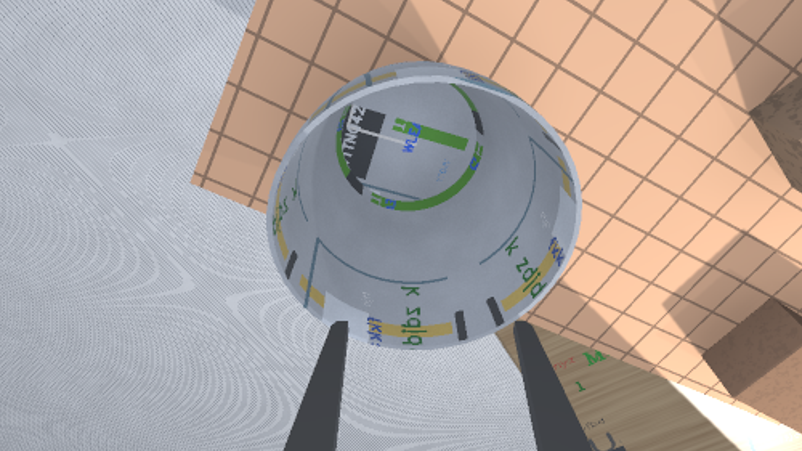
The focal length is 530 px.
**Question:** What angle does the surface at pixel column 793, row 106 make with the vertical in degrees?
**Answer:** 0

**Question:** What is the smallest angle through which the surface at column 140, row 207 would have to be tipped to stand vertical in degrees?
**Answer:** 90

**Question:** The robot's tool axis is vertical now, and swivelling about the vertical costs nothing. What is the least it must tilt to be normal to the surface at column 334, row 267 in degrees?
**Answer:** 80

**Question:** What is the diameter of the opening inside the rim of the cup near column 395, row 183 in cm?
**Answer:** 9.3

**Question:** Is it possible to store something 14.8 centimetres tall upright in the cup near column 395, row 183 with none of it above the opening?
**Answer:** No

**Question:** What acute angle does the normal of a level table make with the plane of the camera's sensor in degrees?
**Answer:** 60

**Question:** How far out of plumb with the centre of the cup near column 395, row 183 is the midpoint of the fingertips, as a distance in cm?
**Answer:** 0.8

